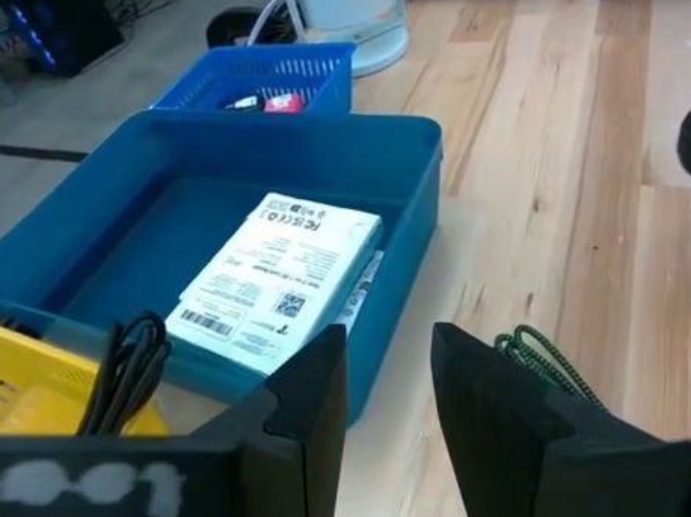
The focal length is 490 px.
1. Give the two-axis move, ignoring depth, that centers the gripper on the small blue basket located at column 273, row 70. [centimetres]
left by 8; up by 7
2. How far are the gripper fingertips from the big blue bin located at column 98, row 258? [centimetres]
32
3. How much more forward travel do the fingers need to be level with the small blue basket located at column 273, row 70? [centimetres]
38
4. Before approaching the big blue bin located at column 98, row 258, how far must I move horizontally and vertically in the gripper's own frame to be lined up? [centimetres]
left by 20; down by 7
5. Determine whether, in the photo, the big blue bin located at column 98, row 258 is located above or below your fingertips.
above
